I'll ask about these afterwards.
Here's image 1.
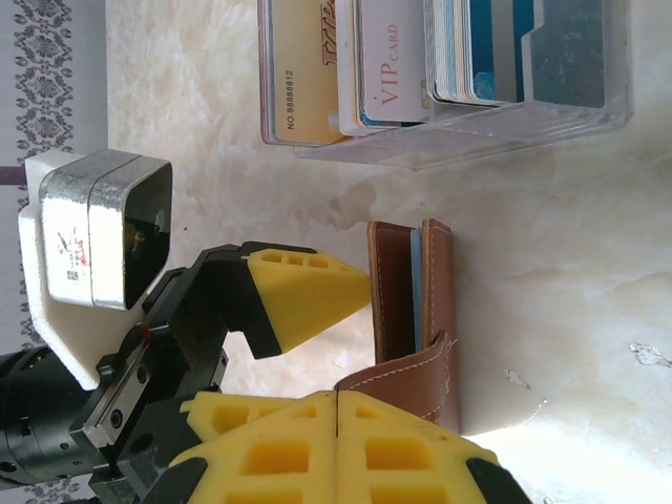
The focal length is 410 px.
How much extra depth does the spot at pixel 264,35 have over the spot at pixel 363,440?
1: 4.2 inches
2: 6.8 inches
1
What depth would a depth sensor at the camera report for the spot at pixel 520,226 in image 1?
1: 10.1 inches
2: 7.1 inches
2
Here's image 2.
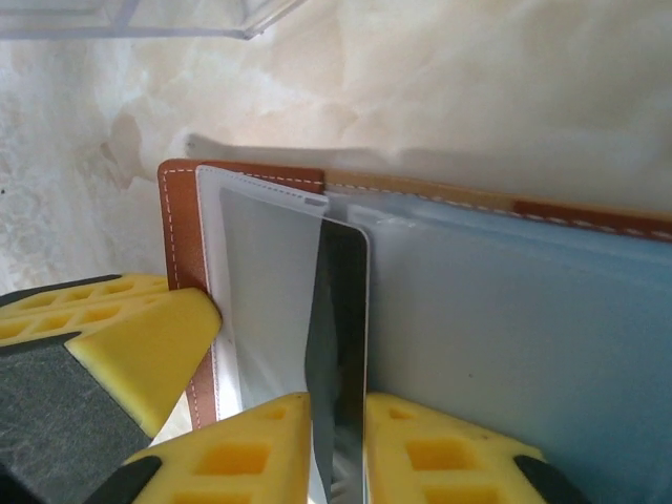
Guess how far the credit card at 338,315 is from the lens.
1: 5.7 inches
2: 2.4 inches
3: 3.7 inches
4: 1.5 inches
3
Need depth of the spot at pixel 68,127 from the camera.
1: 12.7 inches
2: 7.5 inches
2
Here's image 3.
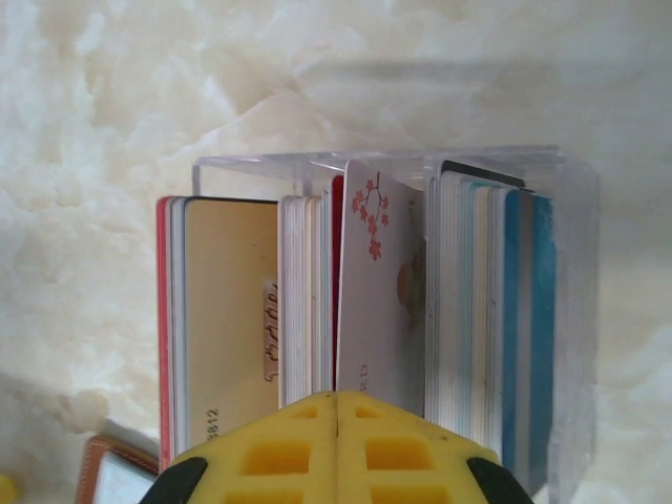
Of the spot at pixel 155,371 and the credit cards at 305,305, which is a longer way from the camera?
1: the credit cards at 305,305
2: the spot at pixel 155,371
2
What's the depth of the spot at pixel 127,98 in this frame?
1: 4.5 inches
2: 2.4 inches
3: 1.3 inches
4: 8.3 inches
4
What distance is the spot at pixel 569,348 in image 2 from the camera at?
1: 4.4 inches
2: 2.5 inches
2
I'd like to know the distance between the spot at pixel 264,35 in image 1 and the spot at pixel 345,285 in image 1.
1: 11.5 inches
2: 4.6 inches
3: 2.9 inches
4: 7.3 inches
2
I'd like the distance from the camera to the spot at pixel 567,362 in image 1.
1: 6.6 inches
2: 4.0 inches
1
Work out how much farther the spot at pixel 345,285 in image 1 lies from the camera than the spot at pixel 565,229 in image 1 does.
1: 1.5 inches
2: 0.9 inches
1
